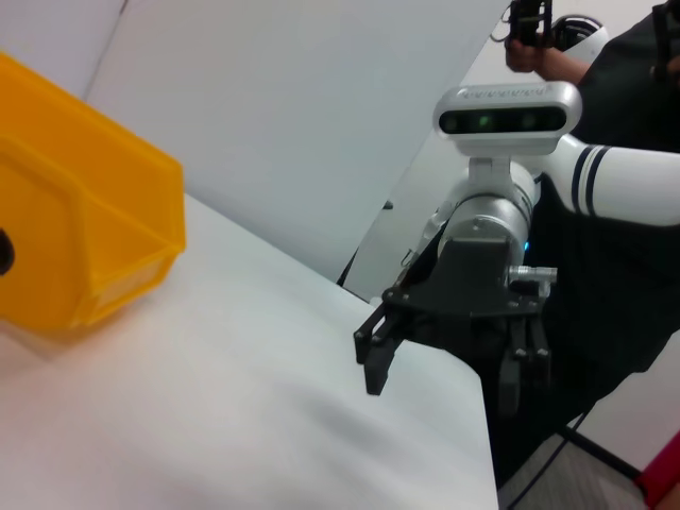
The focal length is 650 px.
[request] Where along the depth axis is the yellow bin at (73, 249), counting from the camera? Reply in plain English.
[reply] The camera is 15.5in from the yellow bin at (73, 249).
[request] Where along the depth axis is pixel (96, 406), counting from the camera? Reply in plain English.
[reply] The camera is 15.9in from pixel (96, 406).
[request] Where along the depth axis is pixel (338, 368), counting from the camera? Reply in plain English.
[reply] The camera is 24.3in from pixel (338, 368).
